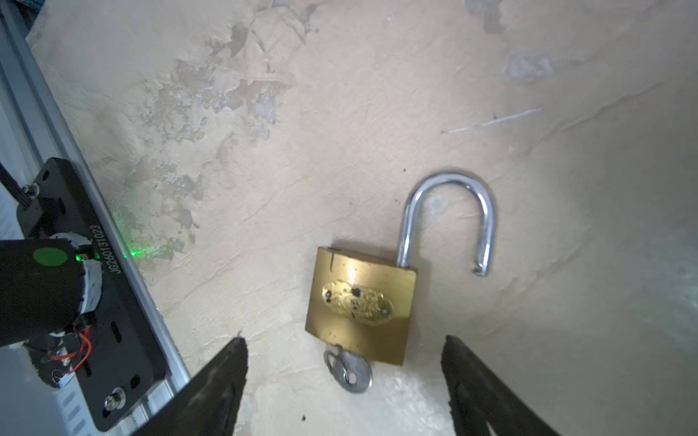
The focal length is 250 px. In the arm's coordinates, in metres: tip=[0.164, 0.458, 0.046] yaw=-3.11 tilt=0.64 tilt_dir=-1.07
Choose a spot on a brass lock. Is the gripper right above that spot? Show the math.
Brass lock: pixel (361, 305)
Going straight down, the gripper lands at: (353, 340)
Offset right in the image: about 0.003 m
Offset up in the image: about 0.014 m
Image right, in the arm's axes = (cos(yaw), sin(yaw)) = (cos(-3.11), sin(-3.11)) = (-1.000, -0.032)
Image up, in the arm's axes = (-sin(yaw), cos(yaw)) = (0.032, -1.000)
Move = offset right * image right + offset up * image up = 0.003 * (-1.000, -0.032) + 0.014 * (0.032, -1.000) = (-0.003, -0.014) m
New position = tip + move = (0.164, 0.458) + (-0.003, -0.014) = (0.161, 0.444) m
Length of the move = sqrt((-0.003)^2 + (-0.014)^2) = 0.014 m
Lined up (within 0.02 m)? 0.014 < 0.02, so yes
